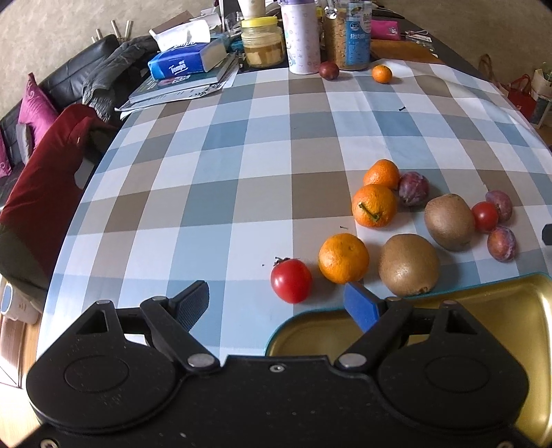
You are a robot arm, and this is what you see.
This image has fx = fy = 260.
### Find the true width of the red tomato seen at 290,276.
~3.4 cm

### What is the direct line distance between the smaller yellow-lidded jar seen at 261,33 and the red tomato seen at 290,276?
~47.8 cm

